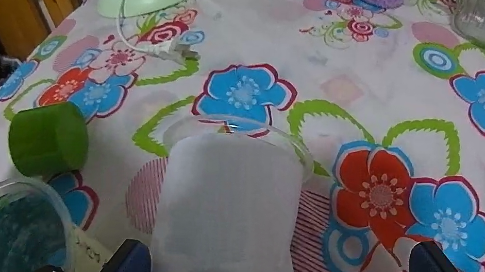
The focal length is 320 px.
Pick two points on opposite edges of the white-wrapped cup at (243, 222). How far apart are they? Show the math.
Real size ~ 5.9 cm
Edge pixels: (155, 215), (294, 227)
Apparent size = sqrt((294 - 155)**2 + (227 - 215)**2) = 140 px
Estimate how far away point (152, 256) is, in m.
0.115
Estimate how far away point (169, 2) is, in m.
0.338
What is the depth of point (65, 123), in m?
0.180
